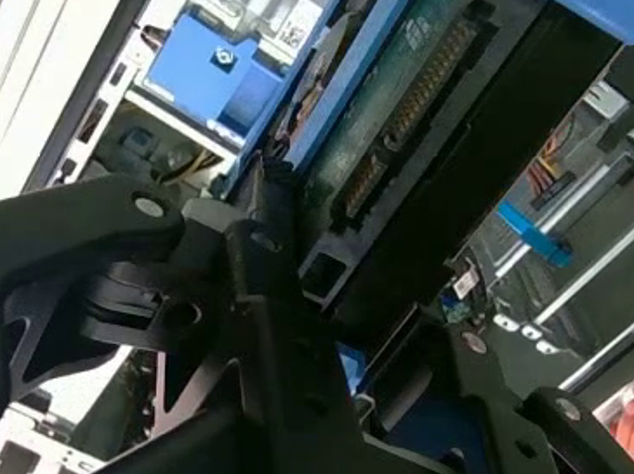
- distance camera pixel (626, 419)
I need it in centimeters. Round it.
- 63cm
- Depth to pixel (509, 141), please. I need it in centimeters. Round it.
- 12cm
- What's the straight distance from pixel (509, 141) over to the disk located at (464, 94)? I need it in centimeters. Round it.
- 1cm
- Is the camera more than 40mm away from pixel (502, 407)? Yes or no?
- yes
